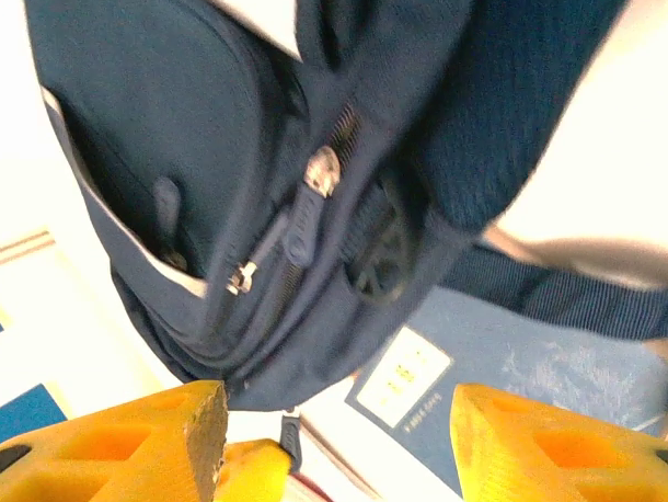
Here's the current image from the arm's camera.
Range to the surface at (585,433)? About 7.0 cm.
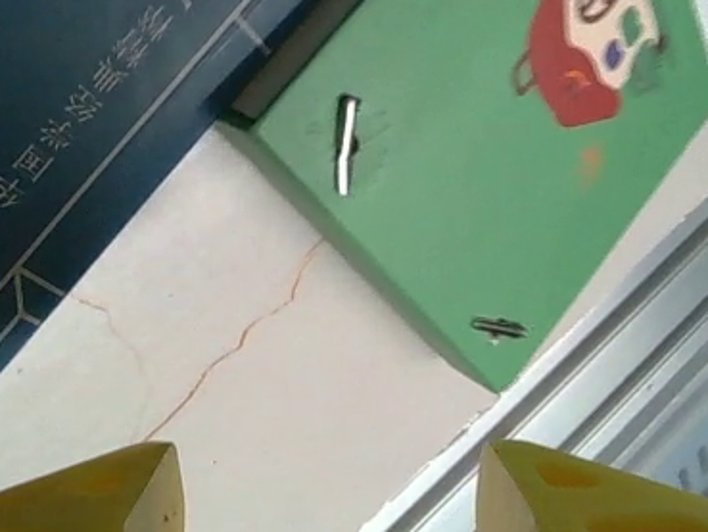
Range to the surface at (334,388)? About 16.2 cm.
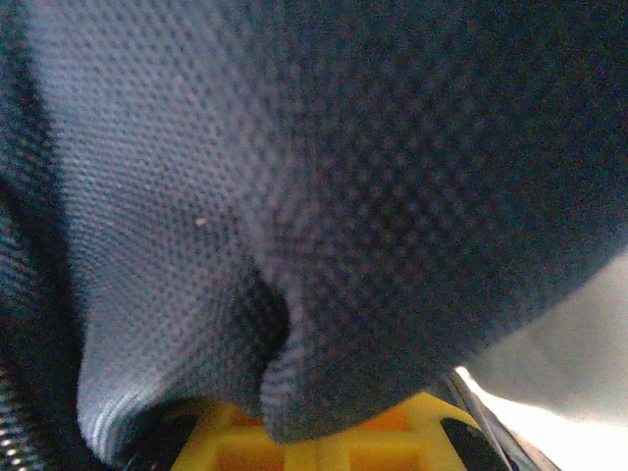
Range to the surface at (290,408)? About 5.1 cm.
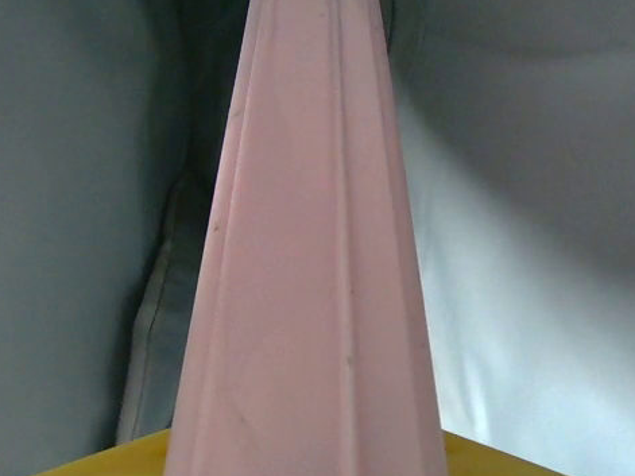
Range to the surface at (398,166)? About 8.2 cm.
